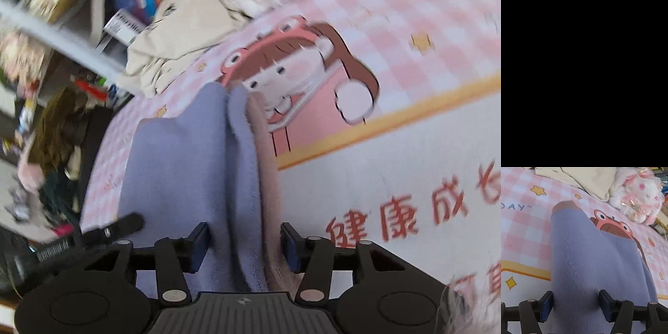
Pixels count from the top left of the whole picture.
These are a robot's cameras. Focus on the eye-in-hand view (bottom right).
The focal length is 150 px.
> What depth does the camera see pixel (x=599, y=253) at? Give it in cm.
17.5 centimeters
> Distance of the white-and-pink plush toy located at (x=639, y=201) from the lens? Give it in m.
0.400 meters
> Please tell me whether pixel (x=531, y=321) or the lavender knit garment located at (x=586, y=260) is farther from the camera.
The lavender knit garment located at (x=586, y=260)
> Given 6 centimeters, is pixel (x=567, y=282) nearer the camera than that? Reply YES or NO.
NO
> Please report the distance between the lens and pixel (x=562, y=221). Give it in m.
0.167 meters
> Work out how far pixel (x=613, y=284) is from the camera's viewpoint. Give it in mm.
167 millimeters
